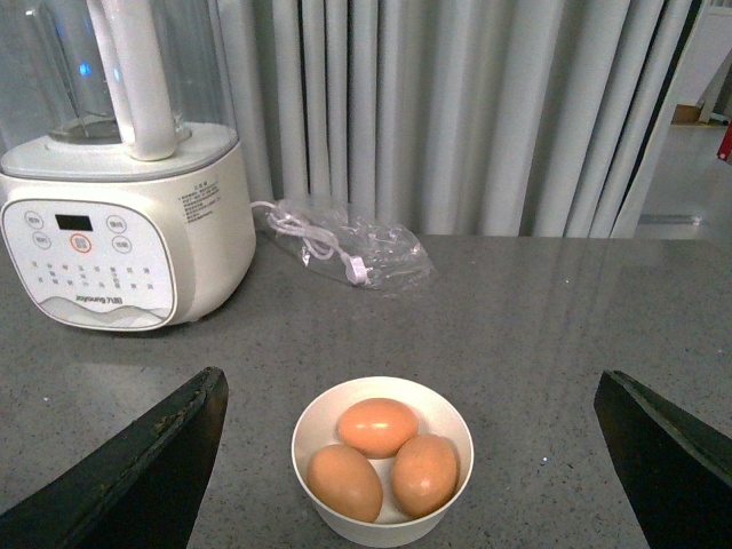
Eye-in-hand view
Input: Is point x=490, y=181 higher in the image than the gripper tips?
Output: yes
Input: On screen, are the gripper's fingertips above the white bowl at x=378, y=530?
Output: yes
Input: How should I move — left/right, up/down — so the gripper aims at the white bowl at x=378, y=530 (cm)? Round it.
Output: 0 centimeters to the left, 18 centimeters down
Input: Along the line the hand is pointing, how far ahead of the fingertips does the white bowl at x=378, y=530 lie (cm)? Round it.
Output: 7 centimeters
